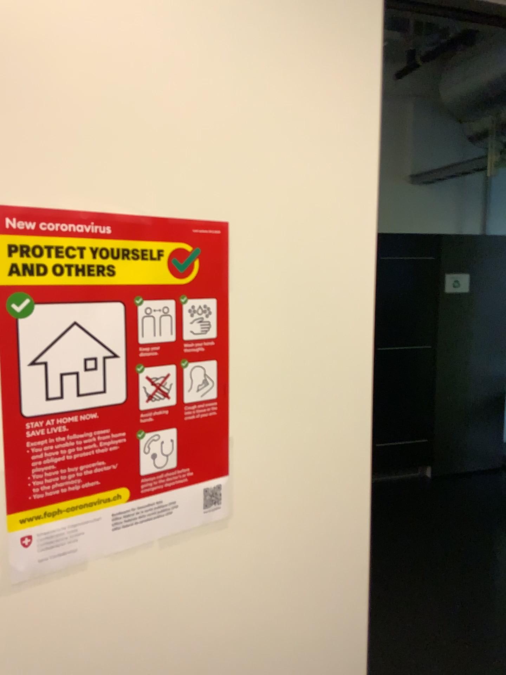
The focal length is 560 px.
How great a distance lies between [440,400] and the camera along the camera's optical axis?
4.38 m

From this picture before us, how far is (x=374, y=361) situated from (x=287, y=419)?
3477 millimetres

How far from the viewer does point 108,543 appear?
69 cm

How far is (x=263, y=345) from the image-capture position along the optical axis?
81 centimetres

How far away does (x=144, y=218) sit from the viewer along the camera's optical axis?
0.69 meters

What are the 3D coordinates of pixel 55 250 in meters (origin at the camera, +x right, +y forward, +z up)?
(-0.22, 0.62, 0.09)

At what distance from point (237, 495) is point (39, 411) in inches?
12.5

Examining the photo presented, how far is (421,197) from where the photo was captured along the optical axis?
4770mm

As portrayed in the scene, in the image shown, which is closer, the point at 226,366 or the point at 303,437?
the point at 226,366

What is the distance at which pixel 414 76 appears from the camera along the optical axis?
385 cm

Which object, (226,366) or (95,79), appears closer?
(95,79)

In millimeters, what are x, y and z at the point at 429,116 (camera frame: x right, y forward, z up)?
(1507, 4727, 1815)

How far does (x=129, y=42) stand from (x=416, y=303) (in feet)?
12.4

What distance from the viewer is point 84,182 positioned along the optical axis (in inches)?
25.0

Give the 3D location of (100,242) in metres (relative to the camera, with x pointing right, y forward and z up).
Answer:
(-0.18, 0.65, 0.10)

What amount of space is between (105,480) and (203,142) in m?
0.44

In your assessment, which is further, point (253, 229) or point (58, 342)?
point (253, 229)

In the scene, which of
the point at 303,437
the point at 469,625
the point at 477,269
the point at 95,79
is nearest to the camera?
the point at 95,79

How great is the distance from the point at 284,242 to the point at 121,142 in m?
0.28

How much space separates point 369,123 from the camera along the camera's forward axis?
2.91ft

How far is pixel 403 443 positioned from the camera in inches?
168

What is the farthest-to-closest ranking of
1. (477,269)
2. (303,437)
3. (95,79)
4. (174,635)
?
(477,269) → (303,437) → (174,635) → (95,79)

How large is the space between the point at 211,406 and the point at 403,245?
364 cm
